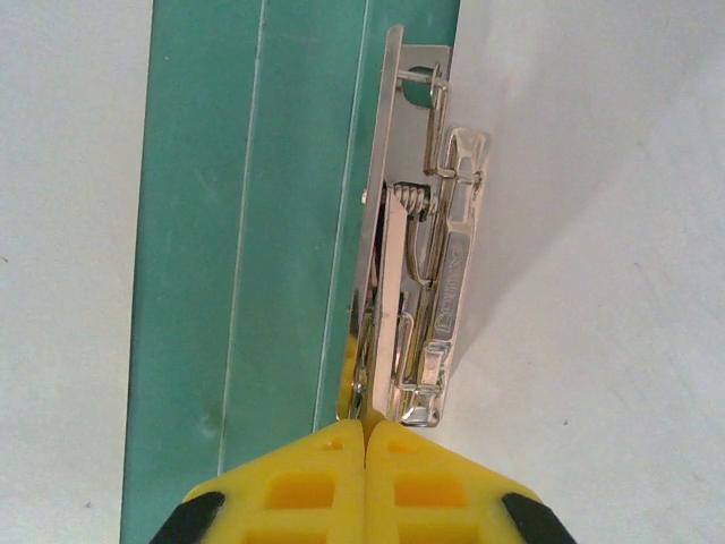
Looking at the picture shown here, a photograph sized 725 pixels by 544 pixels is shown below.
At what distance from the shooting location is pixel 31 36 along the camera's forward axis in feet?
0.251

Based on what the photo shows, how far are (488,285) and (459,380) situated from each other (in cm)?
2.4

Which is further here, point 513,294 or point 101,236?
point 513,294

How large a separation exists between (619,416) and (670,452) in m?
0.024

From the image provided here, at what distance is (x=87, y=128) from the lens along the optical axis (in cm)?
8.1

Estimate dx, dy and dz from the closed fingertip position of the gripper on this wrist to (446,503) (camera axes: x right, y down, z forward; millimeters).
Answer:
(13, 1, -22)

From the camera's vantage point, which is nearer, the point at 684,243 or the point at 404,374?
the point at 404,374

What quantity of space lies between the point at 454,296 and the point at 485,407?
36 mm

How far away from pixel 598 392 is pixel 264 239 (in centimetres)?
9.6

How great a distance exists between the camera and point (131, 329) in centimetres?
8.8

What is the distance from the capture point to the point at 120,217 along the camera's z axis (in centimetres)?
8.4

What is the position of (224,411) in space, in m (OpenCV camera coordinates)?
(-0.029, 0.029, 0.093)

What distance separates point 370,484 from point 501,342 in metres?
0.055

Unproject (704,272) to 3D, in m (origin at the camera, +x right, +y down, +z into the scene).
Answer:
(0.093, -0.001, 0.120)

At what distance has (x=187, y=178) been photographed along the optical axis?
0.277 ft

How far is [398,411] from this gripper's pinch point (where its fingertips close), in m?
0.010

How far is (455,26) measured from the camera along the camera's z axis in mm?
92

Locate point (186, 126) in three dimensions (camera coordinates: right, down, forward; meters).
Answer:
(-0.033, -0.028, 0.083)

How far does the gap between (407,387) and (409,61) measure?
66mm

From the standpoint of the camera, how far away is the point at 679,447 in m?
0.129

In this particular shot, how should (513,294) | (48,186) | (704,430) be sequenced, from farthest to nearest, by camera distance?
(704,430), (513,294), (48,186)

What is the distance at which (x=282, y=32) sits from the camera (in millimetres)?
83

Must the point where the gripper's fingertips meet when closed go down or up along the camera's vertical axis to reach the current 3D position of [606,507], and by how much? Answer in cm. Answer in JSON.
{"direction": "down", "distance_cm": 3.0}

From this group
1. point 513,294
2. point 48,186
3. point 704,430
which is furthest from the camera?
point 704,430

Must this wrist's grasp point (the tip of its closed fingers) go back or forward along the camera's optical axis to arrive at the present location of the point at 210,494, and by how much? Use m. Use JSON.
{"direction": "back", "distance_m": 0.030}

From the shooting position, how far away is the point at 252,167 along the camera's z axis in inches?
3.39
